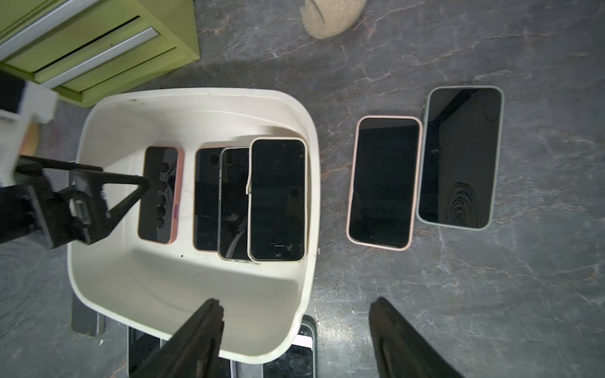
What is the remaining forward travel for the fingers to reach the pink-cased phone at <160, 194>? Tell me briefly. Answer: The approach depth from the fingertips to the pink-cased phone at <160, 194> is about 0.244 metres.
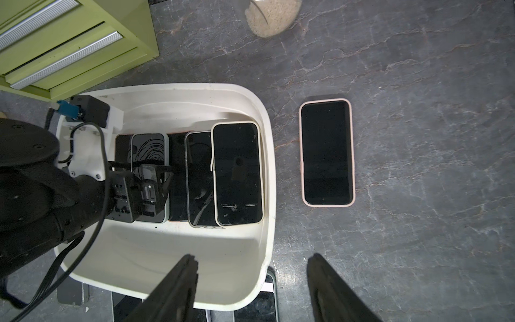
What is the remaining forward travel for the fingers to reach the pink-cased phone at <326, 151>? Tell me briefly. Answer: The approach depth from the fingertips to the pink-cased phone at <326, 151> is about 0.192 metres.
